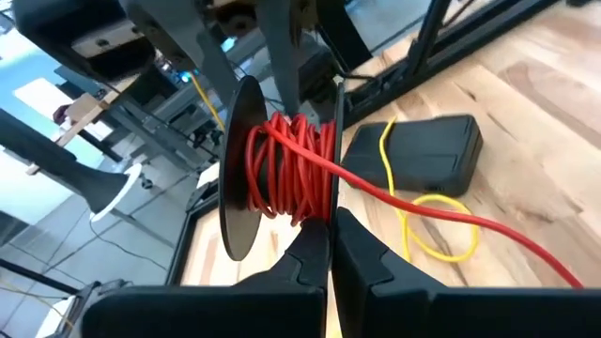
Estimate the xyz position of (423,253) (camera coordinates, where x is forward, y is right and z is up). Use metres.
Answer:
(0.304, 0.121, -0.082)

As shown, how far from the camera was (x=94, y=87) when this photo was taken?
2.417 metres

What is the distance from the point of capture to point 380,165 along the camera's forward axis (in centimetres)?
36.5

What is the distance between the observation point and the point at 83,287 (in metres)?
2.495

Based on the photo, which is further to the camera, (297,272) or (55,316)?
(55,316)

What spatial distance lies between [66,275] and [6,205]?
158.3cm

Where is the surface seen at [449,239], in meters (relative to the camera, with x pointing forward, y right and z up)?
(0.298, 0.144, -0.067)

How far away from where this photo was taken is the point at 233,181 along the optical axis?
10.4cm

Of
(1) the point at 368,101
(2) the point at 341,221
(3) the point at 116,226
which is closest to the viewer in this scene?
(2) the point at 341,221

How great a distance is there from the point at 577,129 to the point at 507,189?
0.287ft

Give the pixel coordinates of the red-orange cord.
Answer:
(285, 169)

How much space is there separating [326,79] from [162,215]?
2724 mm

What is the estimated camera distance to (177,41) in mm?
137

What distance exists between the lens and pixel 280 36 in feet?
0.440

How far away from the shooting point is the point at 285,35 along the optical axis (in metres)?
0.134

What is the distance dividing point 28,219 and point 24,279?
7.002 feet

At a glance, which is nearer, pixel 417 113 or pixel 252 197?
pixel 252 197

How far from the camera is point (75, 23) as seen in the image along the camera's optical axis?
0.149 m

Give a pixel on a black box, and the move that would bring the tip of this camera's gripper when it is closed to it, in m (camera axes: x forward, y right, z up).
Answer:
[412, 154], offset (0.237, 0.115, 0.039)
